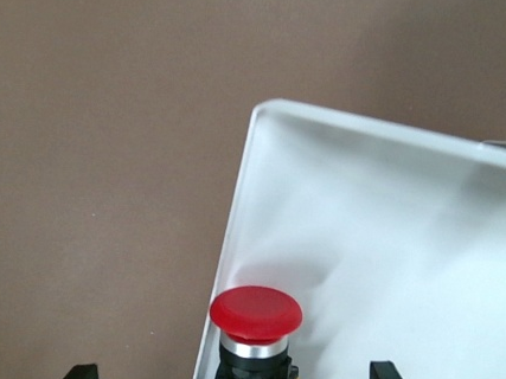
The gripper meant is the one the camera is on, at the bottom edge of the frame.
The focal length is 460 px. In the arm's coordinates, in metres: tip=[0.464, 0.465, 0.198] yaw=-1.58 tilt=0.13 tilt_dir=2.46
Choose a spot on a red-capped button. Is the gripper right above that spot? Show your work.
Red-capped button: at (253, 368)
Spot straight below the gripper: (241, 341)
Offset right in the image ≈ 0.004 m
Offset up in the image ≈ -0.013 m
Image right, in the arm's axes = (cos(yaw), sin(yaw)) = (cos(-1.58), sin(-1.58)) = (-0.009, -1.000)
Image up, in the arm's axes = (-sin(yaw), cos(yaw)) = (1.000, -0.009)
Move = offset right × image right + offset up × image up = 0.004 × (-0.009, -1.000) + (-0.013) × (1.000, -0.009) = (-0.013, -0.004) m
Target = tip + move = (0.464, 0.465) + (-0.013, -0.004) = (0.451, 0.461) m
Distance to move = √((-0.013)² + (-0.004)²) = 0.014 m
Lined up (within 0.02 m)? 0.014 < 0.02, so yes
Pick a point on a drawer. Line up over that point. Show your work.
Drawer: at (474, 274)
Spot straight below the gripper: (241, 341)
Offset right in the image ≈ 0.102 m
Offset up in the image ≈ 0.017 m
Image right, in the arm's axes = (cos(yaw), sin(yaw)) = (cos(-1.58), sin(-1.58)) = (-0.009, -1.000)
Image up, in the arm's axes = (-sin(yaw), cos(yaw)) = (1.000, -0.009)
Move = offset right × image right + offset up × image up = 0.102 × (-0.009, -1.000) + 0.017 × (1.000, -0.009) = (0.016, -0.102) m
Target = tip + move = (0.464, 0.465) + (0.016, -0.102) = (0.480, 0.363) m
Distance to move = √(0.016² + (-0.102)²) = 0.103 m
Lined up before the move (within 0.02 m)? 0.103 ≥ 0.02, so no
